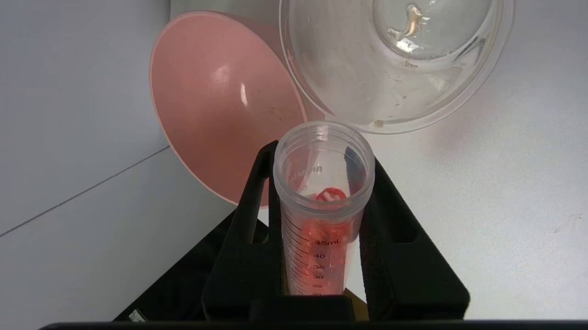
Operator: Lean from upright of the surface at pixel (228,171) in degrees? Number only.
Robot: 15
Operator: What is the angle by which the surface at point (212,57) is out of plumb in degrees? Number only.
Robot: 35
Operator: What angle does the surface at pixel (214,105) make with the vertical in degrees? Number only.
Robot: 42
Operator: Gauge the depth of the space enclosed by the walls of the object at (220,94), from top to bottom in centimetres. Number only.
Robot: 6
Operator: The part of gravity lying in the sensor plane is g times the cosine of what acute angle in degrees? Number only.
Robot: 46
